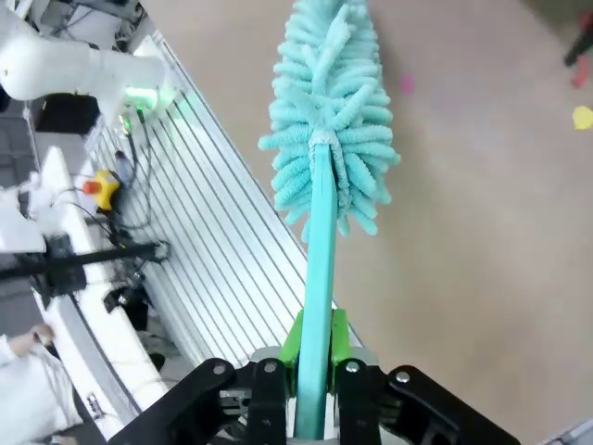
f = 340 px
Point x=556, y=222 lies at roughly 26.4 centimeters from the camera.
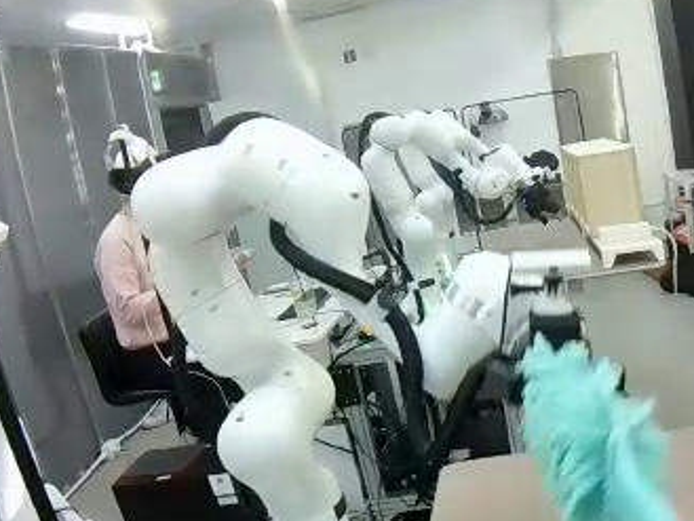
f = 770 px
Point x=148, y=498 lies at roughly 236.7 centimeters from the camera.
